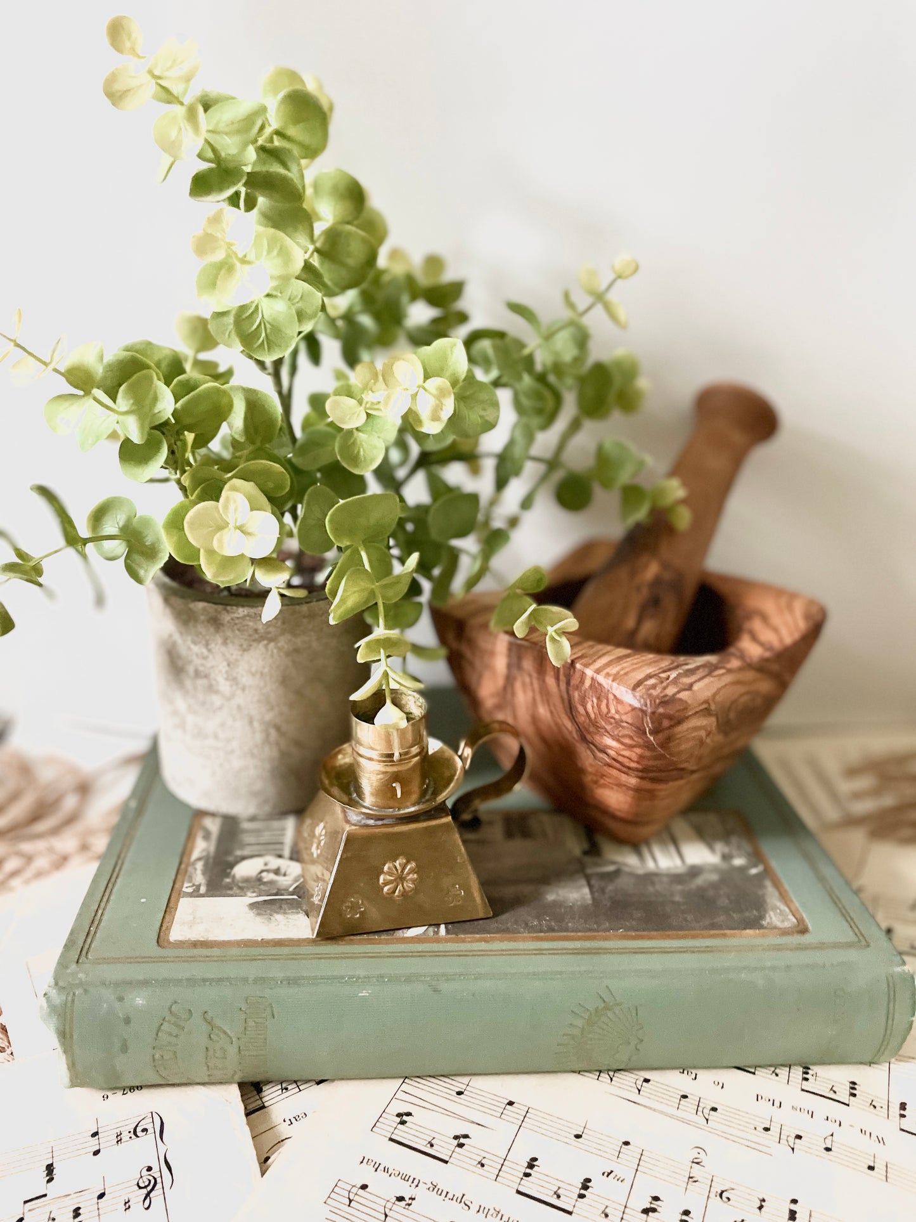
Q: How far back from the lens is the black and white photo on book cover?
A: approximately 42.5cm
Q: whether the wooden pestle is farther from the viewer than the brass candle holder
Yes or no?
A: yes
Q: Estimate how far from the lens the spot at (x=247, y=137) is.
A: approximately 36.7cm
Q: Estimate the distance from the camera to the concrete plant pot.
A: approximately 42.7cm
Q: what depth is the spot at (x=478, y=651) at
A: approximately 43.9cm
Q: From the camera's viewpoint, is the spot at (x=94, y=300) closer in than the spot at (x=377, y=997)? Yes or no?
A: no
